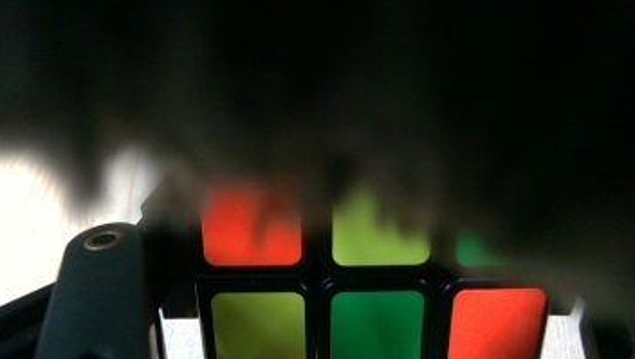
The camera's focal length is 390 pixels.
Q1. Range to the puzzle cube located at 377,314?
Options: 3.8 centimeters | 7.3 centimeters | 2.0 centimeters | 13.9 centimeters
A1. 7.3 centimeters

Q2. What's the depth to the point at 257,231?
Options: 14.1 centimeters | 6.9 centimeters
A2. 6.9 centimeters

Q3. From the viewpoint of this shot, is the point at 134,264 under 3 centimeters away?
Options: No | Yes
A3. No

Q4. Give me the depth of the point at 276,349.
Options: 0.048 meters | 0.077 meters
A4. 0.077 meters

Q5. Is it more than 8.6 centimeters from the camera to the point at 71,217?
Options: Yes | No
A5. Yes

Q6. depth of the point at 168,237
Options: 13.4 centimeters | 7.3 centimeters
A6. 7.3 centimeters

